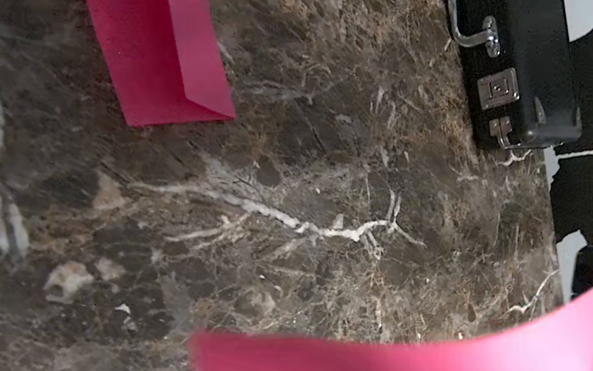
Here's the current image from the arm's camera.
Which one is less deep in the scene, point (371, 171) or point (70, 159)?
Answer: Point (70, 159) is nearer.
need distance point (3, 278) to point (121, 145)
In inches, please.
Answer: Roughly 2.6 inches in a straight line.
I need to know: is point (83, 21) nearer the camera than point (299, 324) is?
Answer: Yes.
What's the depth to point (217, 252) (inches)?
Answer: 9.9 inches, roughly.
